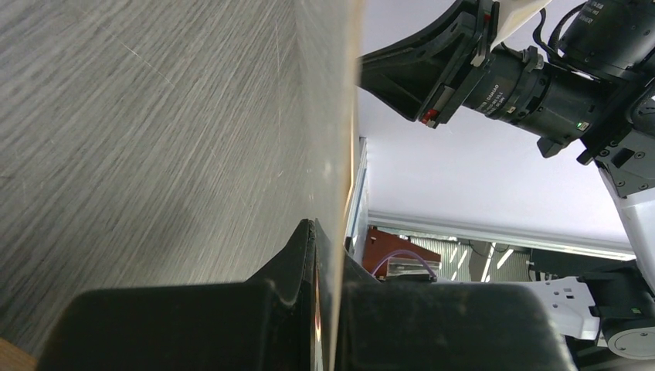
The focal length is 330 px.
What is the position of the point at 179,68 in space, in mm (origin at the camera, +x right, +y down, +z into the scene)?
(-53, -43, 119)

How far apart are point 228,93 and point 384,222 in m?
0.779

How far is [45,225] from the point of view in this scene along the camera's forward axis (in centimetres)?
8.0

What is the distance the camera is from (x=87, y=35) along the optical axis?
8.4 centimetres

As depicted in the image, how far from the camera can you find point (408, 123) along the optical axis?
2.051 ft

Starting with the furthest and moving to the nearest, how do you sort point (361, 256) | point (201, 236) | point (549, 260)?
point (549, 260) → point (361, 256) → point (201, 236)

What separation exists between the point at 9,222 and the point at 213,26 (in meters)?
0.100

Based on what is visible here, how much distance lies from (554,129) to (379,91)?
15.6 centimetres

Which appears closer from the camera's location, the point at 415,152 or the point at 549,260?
the point at 415,152

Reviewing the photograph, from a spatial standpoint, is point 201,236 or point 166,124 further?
point 201,236

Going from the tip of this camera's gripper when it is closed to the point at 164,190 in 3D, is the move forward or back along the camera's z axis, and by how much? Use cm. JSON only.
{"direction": "back", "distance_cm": 2.9}

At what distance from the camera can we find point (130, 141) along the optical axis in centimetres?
10.2

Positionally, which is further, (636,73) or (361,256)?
(361,256)

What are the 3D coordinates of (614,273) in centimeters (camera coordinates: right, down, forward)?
(36.2, 11.1, 41.6)

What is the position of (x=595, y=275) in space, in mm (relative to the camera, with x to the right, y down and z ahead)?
(347, 116, 428)

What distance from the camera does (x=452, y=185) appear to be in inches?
29.35

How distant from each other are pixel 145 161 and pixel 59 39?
0.041m

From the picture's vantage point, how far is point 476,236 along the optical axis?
851 mm

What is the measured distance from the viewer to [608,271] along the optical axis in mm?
423

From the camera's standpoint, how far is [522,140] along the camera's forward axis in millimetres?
601

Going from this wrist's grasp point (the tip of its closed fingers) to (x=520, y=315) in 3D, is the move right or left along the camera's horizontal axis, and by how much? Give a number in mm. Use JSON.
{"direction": "right", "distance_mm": 22}

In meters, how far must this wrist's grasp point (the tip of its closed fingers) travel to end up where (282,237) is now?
0.111

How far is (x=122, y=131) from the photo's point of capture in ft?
0.323

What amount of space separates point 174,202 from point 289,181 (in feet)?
0.429

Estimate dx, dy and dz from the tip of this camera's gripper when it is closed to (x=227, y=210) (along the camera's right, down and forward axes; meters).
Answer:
(-0.047, -0.006, 0.017)

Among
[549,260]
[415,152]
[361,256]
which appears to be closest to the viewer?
[415,152]
